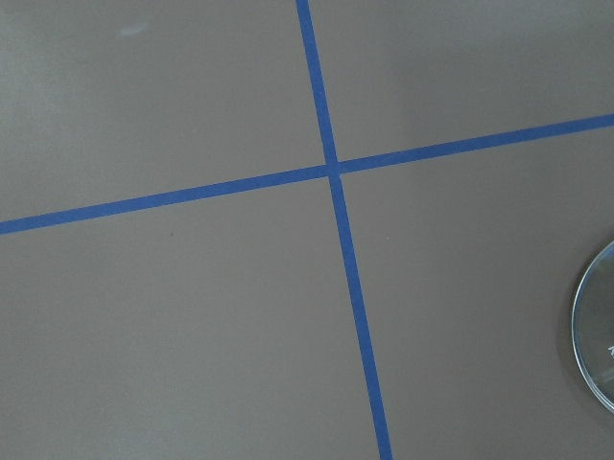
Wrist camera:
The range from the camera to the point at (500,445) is 366 mm.
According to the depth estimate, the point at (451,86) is 374 mm from the camera.
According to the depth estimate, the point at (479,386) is 367 mm from the camera.
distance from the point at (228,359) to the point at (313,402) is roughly 77 mm
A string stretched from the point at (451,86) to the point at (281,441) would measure 326 mm.
